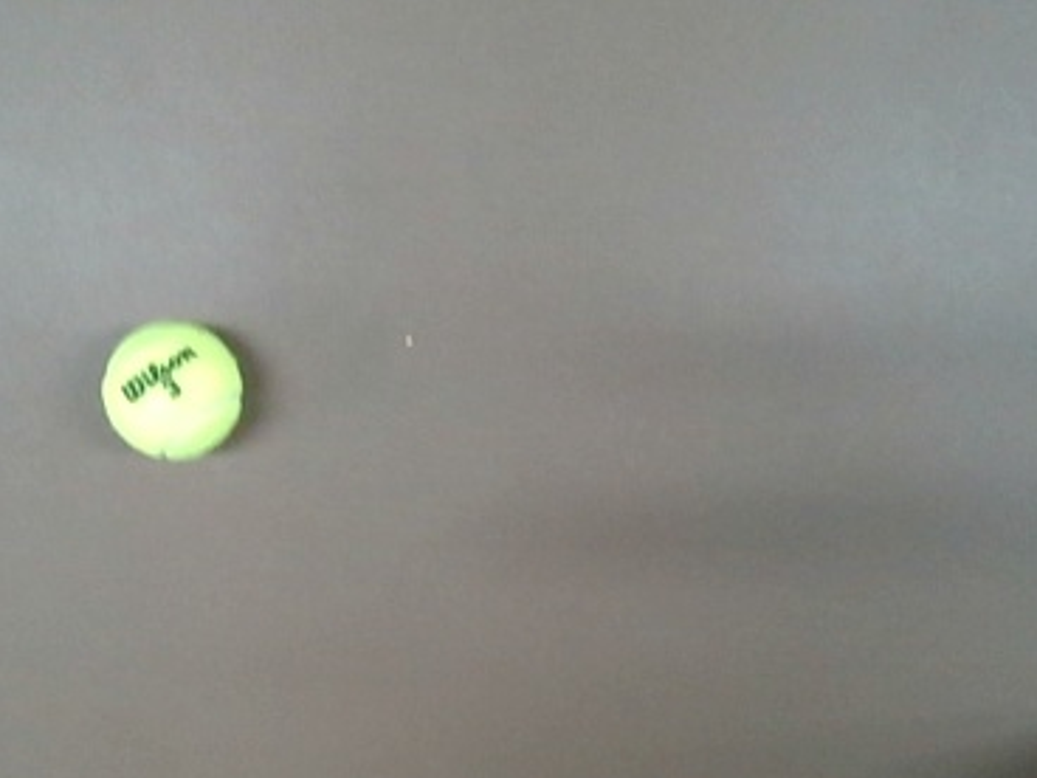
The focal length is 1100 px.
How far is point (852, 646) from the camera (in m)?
0.61
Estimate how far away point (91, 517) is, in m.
0.60
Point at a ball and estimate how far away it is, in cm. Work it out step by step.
Location: (173, 390)
Opposite edges: (102, 391), (240, 391)
Size in pixels = 240 − 102 = 138 px
Physical size ≈ 6.7 cm
Depth = focal length × physical size ÷ size in pixels = 1100 × 6.7 ÷ 138 = 53.4 cm
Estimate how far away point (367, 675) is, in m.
0.61
